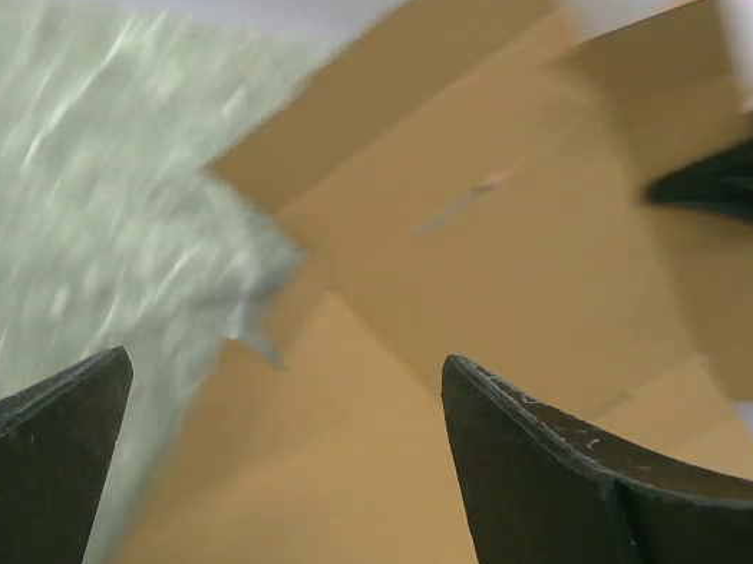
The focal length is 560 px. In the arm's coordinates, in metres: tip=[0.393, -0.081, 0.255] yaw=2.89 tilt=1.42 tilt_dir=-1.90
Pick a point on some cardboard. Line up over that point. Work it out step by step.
Cardboard: at (455, 171)
Spot straight below the gripper: (110, 500)
Error right in the picture ≈ 0.121 m
Error up in the picture ≈ 0.156 m
Picture right, in the arm's axes = (cos(yaw), sin(yaw)) = (cos(2.89), sin(2.89)) = (-0.969, 0.249)
Picture up, in the arm's axes = (-sin(yaw), cos(yaw)) = (-0.249, -0.969)
Move = error right × picture right + error up × picture up = 0.121 × (-0.969, 0.249) + 0.156 × (-0.249, -0.969) = (-0.156, -0.121) m
Target = tip + move = (0.393, -0.081) + (-0.156, -0.121) = (0.237, -0.202) m
Length of the move = √((-0.156)² + (-0.121)²) = 0.197 m
Already lined up (within 0.02 m)? 0.197 ≥ 0.02, so no
